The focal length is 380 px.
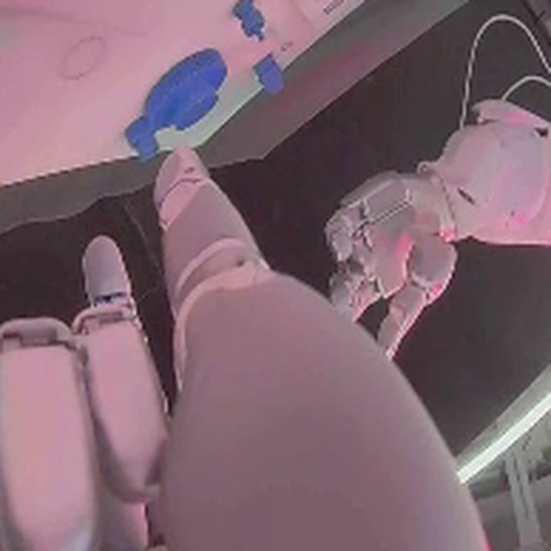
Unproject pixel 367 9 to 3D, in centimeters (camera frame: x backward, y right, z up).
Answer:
(-35.0, 9.7, 21.2)

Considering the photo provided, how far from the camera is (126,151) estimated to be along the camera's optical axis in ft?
0.939

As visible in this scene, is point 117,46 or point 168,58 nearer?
point 117,46

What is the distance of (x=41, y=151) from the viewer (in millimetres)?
188

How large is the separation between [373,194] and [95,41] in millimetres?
236

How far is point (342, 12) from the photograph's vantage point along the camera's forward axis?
11.95 inches

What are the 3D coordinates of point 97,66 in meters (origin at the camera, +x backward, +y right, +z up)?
(-0.163, -0.083, 0.083)

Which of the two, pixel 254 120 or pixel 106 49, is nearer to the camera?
pixel 106 49

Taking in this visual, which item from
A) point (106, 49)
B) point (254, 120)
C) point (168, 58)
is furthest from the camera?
point (254, 120)

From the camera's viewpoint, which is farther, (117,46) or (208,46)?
(208,46)

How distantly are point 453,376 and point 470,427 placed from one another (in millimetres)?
196

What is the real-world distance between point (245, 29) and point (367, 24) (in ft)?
0.830

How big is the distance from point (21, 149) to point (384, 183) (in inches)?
10.54

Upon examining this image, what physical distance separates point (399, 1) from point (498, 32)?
0.471m

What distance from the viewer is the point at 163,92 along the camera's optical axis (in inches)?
8.58

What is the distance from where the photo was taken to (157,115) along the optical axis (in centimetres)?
23.1

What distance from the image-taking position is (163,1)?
0.140 metres

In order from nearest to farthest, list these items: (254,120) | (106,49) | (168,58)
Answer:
(106,49) → (168,58) → (254,120)

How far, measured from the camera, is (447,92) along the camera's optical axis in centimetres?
76.3

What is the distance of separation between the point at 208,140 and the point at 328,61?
16.7 centimetres

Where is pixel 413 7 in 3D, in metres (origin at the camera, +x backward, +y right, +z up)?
(-0.434, 0.180, 0.271)

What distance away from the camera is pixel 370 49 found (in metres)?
0.535

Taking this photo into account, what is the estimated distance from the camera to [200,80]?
22.6 centimetres
